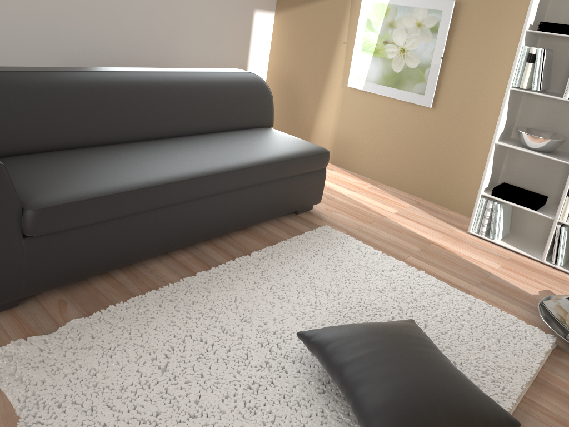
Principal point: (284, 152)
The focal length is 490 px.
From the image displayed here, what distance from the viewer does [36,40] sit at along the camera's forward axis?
129 inches

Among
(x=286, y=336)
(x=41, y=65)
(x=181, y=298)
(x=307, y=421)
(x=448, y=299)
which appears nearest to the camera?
(x=307, y=421)

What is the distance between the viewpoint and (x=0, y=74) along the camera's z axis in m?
2.39

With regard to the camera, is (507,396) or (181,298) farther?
(181,298)

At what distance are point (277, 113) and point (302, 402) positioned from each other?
3.52 m

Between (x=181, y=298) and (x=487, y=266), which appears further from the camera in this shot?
(x=487, y=266)

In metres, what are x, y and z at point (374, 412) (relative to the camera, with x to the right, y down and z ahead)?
(0.28, 0.81, 1.52)

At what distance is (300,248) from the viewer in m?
2.81

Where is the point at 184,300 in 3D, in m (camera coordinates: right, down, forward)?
(-0.45, 0.66, 2.18)

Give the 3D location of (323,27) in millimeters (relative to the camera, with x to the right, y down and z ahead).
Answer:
(354, -1148, 4479)

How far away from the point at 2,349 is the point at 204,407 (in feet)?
2.55

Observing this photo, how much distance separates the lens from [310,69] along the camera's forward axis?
4.63 meters

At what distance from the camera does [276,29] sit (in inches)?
191

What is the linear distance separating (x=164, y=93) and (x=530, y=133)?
2.45 meters

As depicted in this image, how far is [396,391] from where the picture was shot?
1578mm

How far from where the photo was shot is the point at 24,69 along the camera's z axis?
2514 mm

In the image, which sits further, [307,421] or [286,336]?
[286,336]

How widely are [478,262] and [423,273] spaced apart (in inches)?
21.1

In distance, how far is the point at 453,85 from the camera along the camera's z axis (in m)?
3.73

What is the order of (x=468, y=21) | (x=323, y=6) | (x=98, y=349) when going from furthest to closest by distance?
(x=323, y=6), (x=468, y=21), (x=98, y=349)

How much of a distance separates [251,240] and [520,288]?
1568mm

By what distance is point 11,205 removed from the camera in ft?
6.07

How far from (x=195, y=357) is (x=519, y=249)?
2.38m
